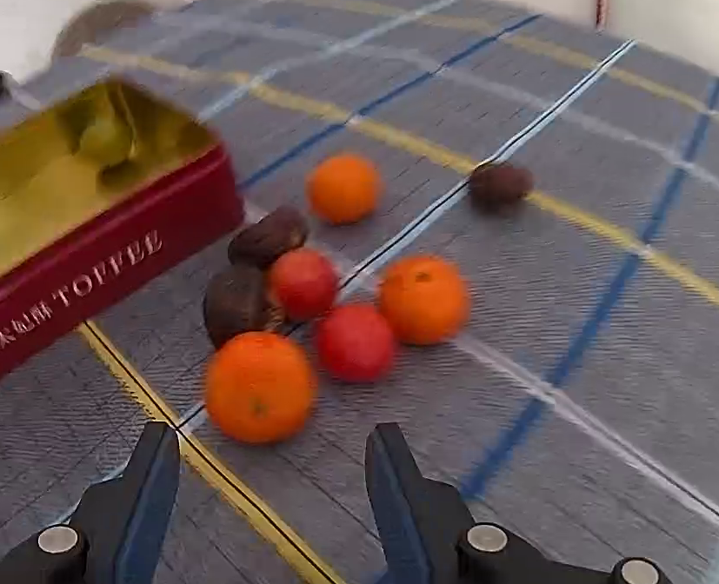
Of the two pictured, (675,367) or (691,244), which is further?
(691,244)

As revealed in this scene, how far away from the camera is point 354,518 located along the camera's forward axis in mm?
174

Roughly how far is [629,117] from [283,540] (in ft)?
1.179

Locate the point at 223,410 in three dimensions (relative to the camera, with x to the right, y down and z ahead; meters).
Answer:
(-0.046, 0.041, 0.177)

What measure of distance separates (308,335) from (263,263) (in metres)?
0.038

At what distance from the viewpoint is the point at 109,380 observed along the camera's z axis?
21.8cm

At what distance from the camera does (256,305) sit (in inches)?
8.09

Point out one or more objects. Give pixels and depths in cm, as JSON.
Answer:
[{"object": "lone dark fruit", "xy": [501, 186], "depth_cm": 26.1}]

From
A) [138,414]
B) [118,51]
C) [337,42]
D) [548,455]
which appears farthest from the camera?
[118,51]

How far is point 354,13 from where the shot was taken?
520mm

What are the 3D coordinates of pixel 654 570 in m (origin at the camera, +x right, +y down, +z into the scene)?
(0.050, 0.044, 0.069)

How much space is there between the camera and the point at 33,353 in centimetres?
22.9

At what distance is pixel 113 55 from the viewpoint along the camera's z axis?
51.8 cm

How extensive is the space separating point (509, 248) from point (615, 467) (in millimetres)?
121

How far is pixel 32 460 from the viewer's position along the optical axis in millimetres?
190

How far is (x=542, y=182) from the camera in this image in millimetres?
297

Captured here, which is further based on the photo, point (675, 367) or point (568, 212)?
point (568, 212)

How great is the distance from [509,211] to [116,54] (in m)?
0.480
